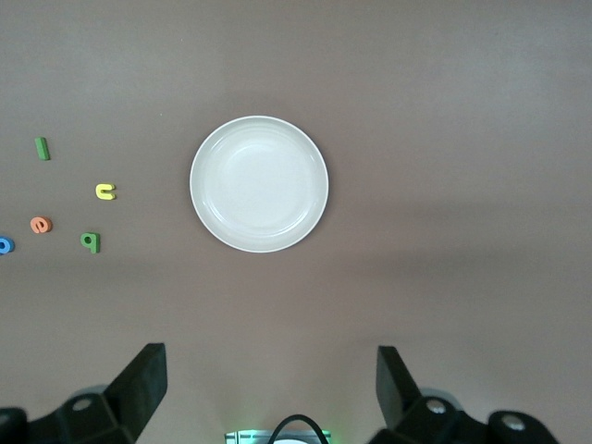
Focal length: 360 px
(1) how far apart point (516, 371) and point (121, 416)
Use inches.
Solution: 28in
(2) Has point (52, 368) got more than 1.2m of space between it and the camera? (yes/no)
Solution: No
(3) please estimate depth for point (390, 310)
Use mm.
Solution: 594mm
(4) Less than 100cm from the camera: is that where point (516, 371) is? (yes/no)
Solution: Yes
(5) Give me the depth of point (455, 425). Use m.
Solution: 0.10m
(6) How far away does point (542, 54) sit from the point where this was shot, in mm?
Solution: 497mm
